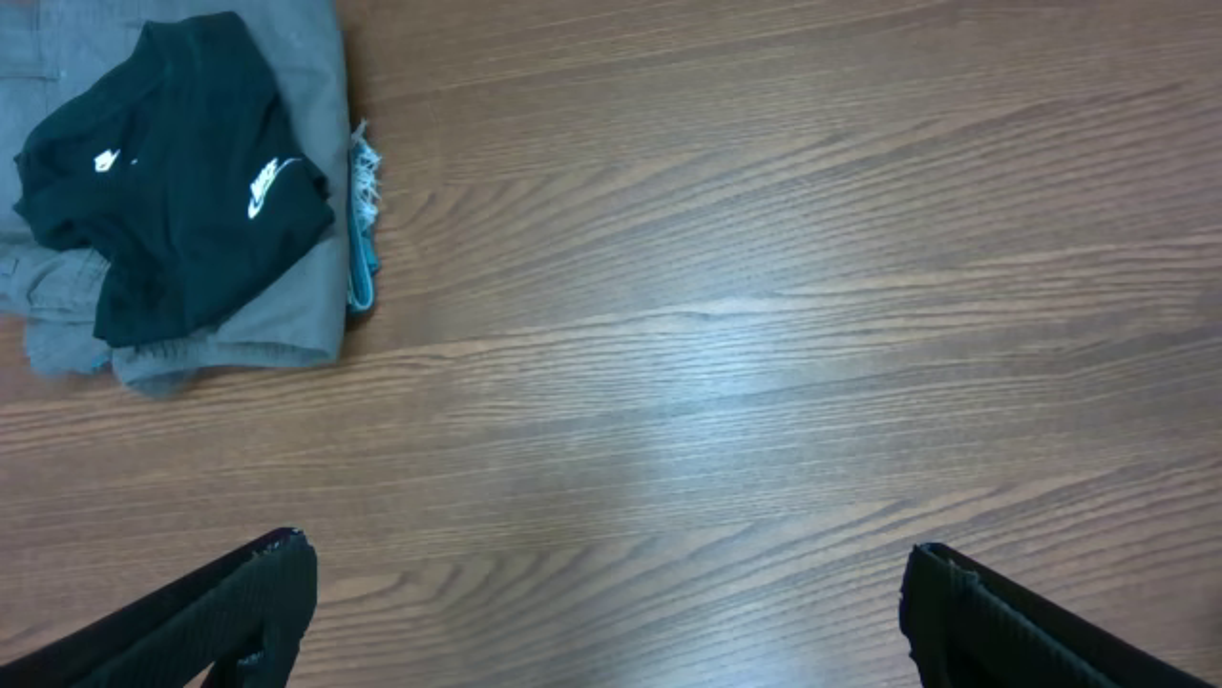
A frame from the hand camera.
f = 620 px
Prompt: How broad is the black cloth at (172, 180)? [meters]
Response: 0.168 m.

